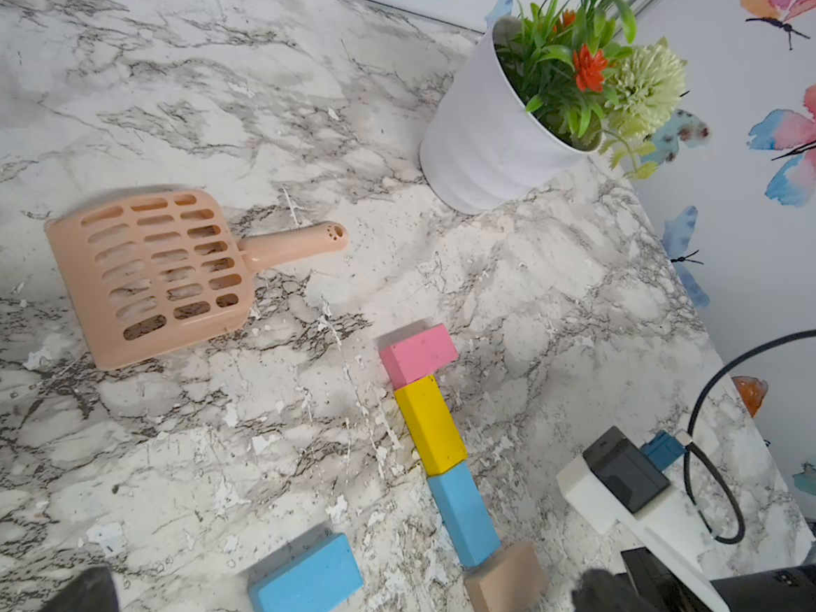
Input: How far are you from the tan wood block at <504, 582>? Measure from the fingertips.
a) 567 millimeters b) 265 millimeters
Output: b
